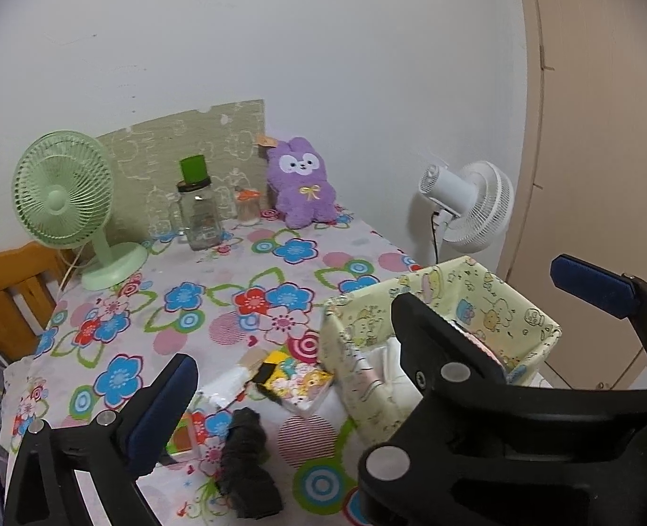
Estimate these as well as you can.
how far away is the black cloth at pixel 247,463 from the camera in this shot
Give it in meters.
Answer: Somewhere near 0.185 m.
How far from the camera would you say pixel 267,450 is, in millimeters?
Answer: 229 mm.
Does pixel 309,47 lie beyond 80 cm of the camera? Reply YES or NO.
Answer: NO
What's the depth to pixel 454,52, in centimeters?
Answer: Roughly 68.8 cm.
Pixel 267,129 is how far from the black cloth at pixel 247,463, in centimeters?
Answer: ~65.7 cm
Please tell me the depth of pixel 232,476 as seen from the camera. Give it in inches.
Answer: I'd say 6.5 in.
